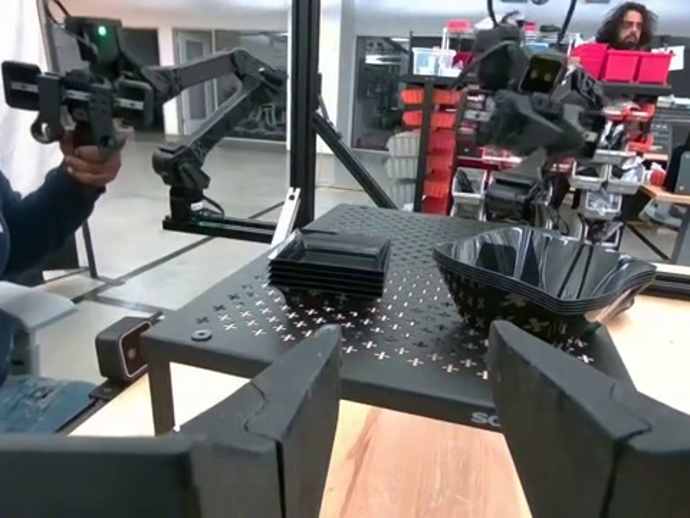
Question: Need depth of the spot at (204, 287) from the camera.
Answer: Roughly 260 centimetres.

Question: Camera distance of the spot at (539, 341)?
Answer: Roughly 9 centimetres.

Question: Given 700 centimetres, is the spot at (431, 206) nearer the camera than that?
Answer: Yes.

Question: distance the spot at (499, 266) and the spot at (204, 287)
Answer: Roughly 248 centimetres.

